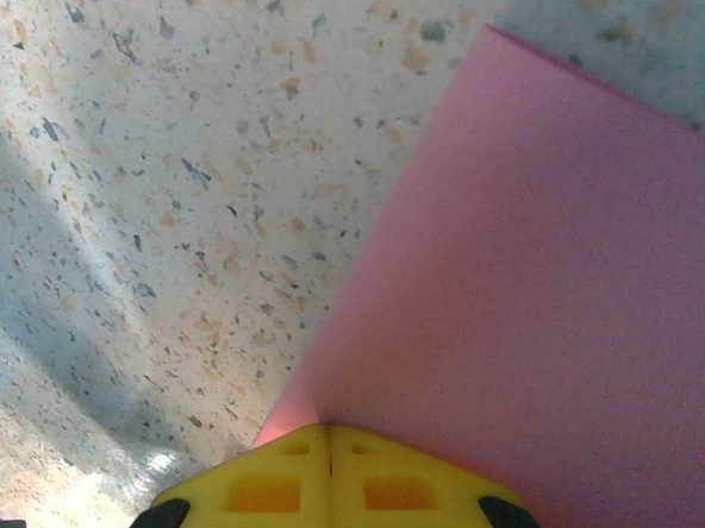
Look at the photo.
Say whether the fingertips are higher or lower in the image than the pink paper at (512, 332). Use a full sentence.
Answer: The fingertips are lower in the image.
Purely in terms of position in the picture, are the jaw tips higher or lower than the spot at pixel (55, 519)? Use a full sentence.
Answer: The jaw tips are higher in the picture.
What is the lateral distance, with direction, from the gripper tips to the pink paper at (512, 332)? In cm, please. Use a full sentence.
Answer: Laterally, the pink paper at (512, 332) lies away from the gripper tips by 2.4 centimetres right.
